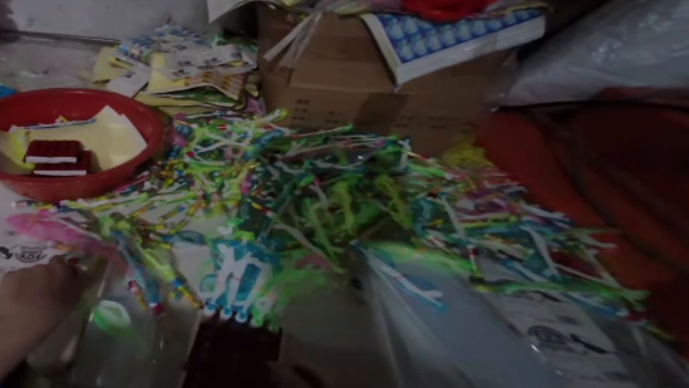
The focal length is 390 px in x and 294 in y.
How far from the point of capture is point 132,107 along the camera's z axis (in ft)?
1.997

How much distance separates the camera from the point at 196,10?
886 mm

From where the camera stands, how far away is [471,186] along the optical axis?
0.883 m

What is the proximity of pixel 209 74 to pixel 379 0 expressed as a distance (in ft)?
1.110

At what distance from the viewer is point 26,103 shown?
550 millimetres

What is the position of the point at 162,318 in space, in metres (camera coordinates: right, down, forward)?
(-0.205, 0.208, 0.461)

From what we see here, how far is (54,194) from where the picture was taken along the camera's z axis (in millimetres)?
510

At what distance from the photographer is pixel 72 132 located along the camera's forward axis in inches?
23.77

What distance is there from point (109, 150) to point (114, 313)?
36.4cm

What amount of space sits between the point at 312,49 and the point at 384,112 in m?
0.209

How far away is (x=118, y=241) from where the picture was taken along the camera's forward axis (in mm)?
473

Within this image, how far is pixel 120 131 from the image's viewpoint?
652 millimetres

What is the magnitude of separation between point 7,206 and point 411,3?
749mm

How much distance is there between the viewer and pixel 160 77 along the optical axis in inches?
29.96

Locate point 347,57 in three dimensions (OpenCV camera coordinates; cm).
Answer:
(1.1, -30.9, 72.5)

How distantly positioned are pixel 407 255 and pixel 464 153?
19.45 inches

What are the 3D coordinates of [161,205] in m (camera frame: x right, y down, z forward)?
(-0.274, 0.033, 0.600)

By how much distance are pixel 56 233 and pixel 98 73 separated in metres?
0.653
